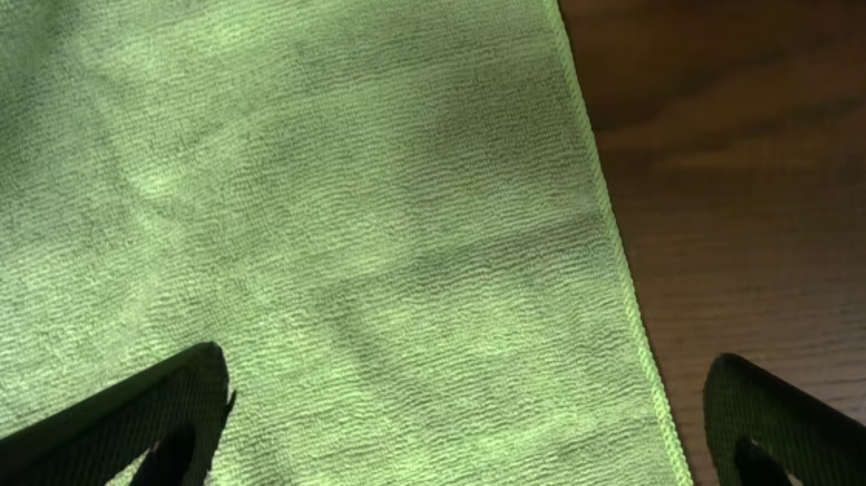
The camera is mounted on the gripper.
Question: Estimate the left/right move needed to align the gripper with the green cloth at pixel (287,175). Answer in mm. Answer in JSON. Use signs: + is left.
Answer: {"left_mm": 59}

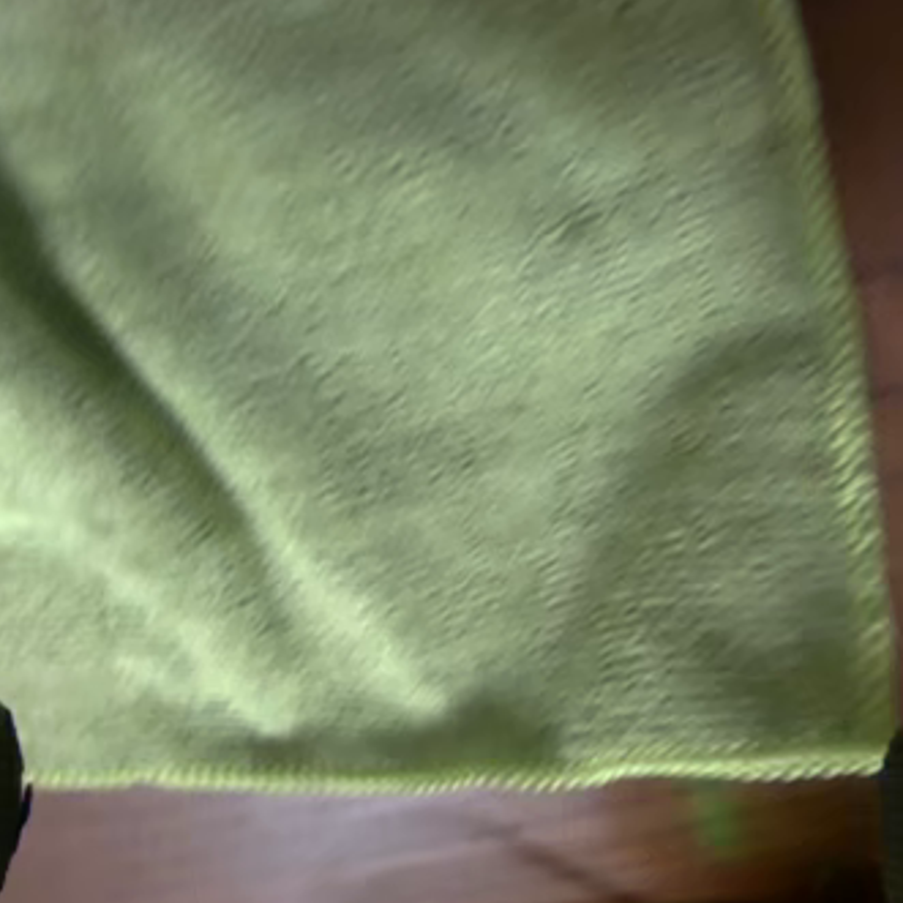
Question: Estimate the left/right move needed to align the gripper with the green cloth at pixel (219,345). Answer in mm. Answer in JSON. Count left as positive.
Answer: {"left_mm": 38}

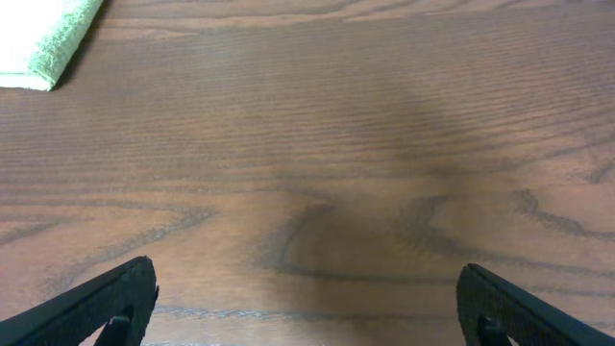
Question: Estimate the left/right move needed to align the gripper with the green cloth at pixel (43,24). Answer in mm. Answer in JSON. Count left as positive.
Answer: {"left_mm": 235}

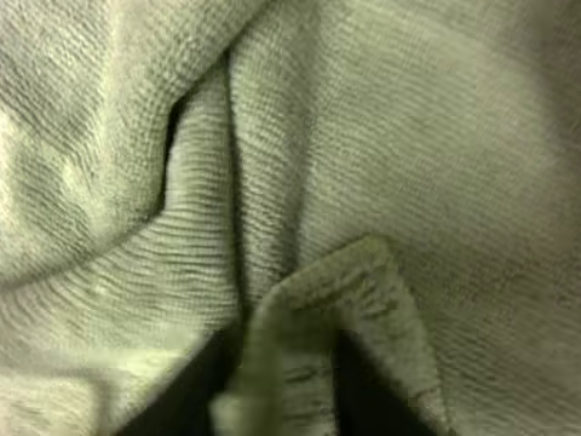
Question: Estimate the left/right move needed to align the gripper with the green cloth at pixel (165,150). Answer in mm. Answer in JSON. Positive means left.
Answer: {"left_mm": 31}

